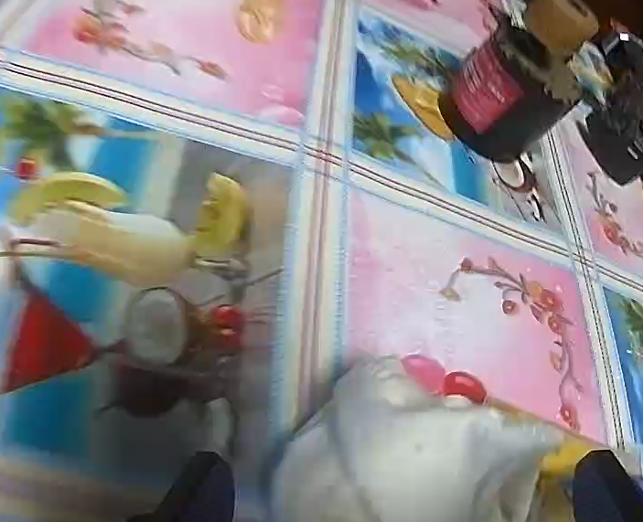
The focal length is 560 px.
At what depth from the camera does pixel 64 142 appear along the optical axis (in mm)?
188

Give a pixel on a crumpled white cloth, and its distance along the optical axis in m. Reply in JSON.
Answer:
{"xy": [422, 488], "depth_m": 0.137}

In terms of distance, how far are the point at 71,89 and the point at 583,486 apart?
8.48 inches

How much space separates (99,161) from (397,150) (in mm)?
136

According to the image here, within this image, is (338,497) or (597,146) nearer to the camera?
(338,497)

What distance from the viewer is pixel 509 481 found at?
13.5 cm

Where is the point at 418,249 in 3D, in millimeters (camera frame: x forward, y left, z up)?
(231, -40, 5)

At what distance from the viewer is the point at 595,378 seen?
23.8 centimetres

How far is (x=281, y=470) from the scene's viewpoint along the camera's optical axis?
0.153 meters

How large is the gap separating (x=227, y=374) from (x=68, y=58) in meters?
0.147

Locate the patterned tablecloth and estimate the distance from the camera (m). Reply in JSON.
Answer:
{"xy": [138, 13], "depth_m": 0.239}

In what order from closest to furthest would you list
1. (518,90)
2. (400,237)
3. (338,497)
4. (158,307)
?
(338,497), (158,307), (400,237), (518,90)

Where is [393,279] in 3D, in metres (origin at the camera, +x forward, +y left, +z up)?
(0.217, -0.028, -0.007)

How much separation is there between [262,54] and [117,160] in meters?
0.099

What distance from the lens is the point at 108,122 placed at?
200 mm

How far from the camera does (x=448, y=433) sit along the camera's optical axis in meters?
0.143

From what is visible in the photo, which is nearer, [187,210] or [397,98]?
[187,210]

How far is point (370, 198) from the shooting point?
9.22 inches

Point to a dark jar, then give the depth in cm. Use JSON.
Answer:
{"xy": [504, 95], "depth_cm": 26.1}

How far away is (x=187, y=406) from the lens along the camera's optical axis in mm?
159

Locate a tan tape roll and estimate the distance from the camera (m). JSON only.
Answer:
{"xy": [559, 13], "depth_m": 0.230}
